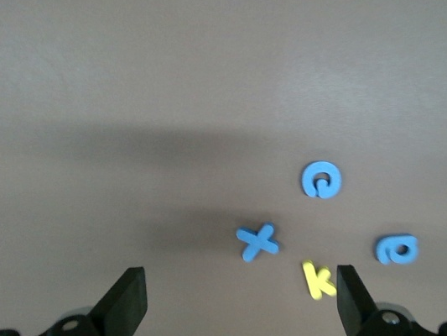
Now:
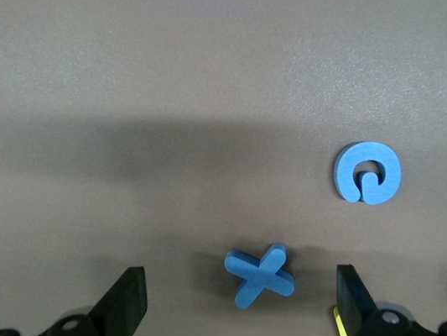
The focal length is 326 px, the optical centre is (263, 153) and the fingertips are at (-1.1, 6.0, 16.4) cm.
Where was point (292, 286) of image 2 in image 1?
[276, 247]
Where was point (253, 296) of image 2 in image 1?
[254, 253]
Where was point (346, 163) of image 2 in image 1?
[308, 173]
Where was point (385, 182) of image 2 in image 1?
[331, 185]
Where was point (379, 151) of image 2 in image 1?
[328, 167]
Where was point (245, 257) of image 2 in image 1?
[248, 230]
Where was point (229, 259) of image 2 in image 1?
[238, 231]
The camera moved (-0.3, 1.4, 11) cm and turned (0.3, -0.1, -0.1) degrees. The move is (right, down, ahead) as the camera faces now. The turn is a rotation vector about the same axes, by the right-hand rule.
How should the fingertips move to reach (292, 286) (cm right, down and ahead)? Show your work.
Same point in image 1: (276, 247)
Lens distortion: small
Without the rotation = (276, 247) rotated by (-0.3, 0.1, 0.1) degrees = (276, 249)
Parallax in y = 249 - 286 = -37 px
Pixels from centre = 249 - 153 = 96 px
Depth = (focal length * move down - pixels from centre * move ahead) / parallax = (326 * 1.4 - 96 * 11) / (-37) = (456.4 - 1056) / (-37) = -599.6 / (-37) = 16.2 cm
Right of the camera = (x - centre x) * depth / focal length = (292 - 263) * 16.2 / 326 = 1.4 cm
Down from the camera = (y - centre y) * depth / focal length = (286 - 153) * 16.2 / 326 = 6.6 cm
Offset = (right, down, depth) - fingertips = (1.4, 6.6, 16.2) - (-1.1, 6.0, 16.4) = (2.5, 0.6, -0.2) cm
Between the fingers? maybe
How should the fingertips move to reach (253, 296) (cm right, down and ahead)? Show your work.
Same point in image 1: (254, 253)
Lens distortion: small
Without the rotation = (254, 253) rotated by (-0.3, 0.1, 0.1) degrees = (254, 255)
Parallax in y = 255 - 296 = -41 px
Pixels from centre = 255 - 153 = 102 px
Depth = (focal length * move down - pixels from centre * move ahead) / parallax = (326 * 1.4 - 102 * 11) / (-41) = (456.4 - 1122) / (-41) = -665.6 / (-41) = 16.2 cm
Right of the camera = (x - centre x) * depth / focal length = (253 - 263) * 16.2 / 326 = -0.5 cm
Down from the camera = (y - centre y) * depth / focal length = (296 - 153) * 16.2 / 326 = 7.1 cm
Offset = (right, down, depth) - fingertips = (-0.5, 7.1, 16.2) - (-1.1, 6.0, 16.4) = (0.6, 1.1, -0.2) cm
Between the fingers? maybe
